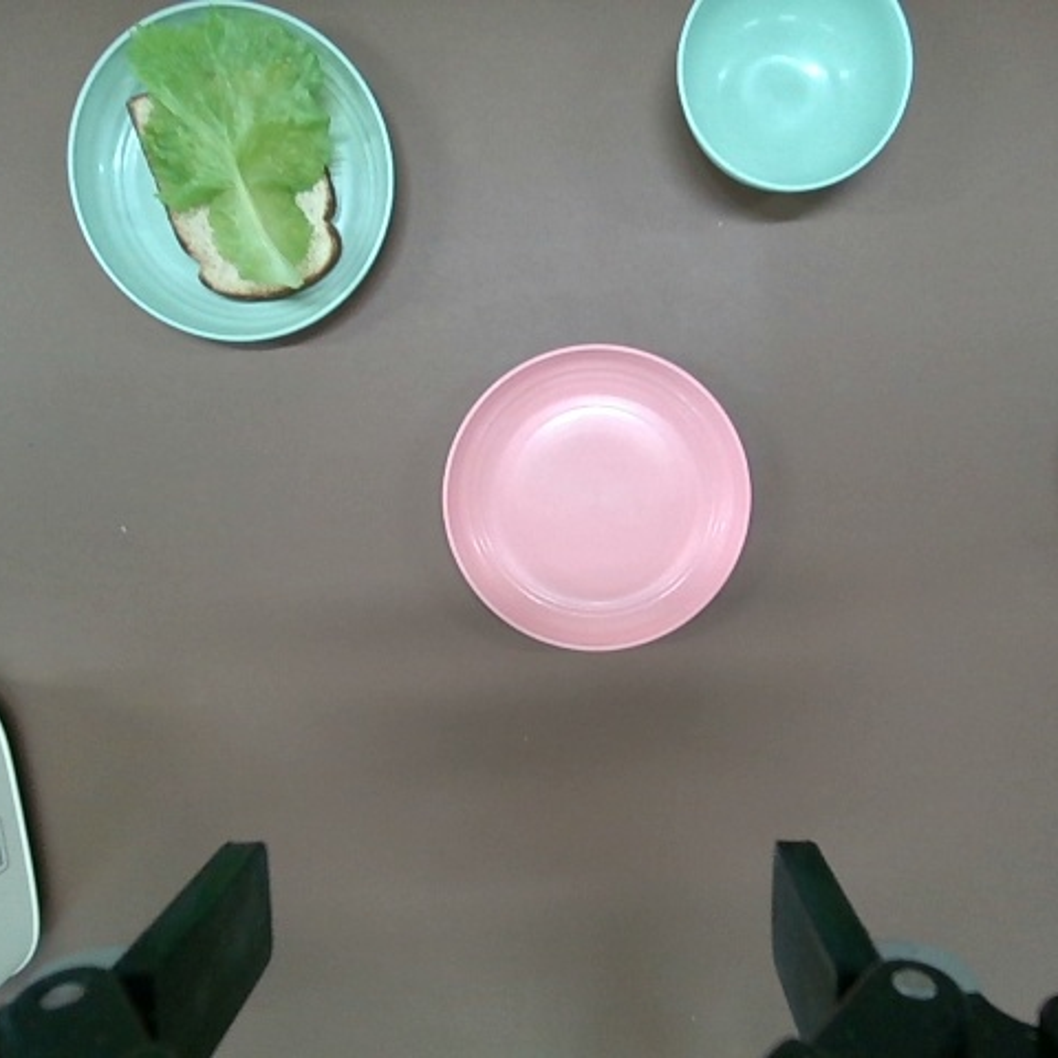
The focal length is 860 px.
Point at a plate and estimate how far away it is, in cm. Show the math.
Position in the image: (598, 486)
Endpoints: (444, 497), (750, 497)
Size in the image = 750 − 444 = 306 px
Physical size ≈ 19.6 cm
Depth = focal length × physical size ÷ size in the image = 860 × 19.6 ÷ 306 = 55.1 cm
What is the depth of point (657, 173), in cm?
54.0
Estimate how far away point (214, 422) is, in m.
0.564
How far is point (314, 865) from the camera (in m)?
0.610
